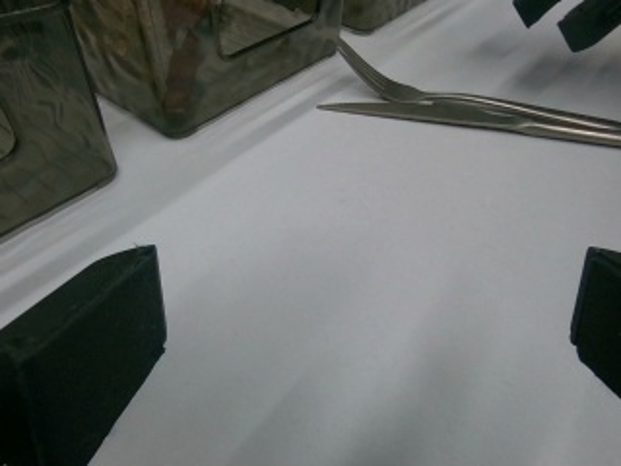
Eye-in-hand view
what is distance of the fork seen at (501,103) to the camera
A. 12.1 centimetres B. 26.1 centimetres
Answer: B
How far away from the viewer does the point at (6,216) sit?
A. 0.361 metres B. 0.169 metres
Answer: B
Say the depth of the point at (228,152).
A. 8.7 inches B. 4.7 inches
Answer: A
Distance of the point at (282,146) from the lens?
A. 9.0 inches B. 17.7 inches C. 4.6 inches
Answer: A
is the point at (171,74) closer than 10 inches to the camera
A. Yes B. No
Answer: A
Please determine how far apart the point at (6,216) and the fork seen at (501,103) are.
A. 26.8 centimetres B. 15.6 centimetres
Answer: A
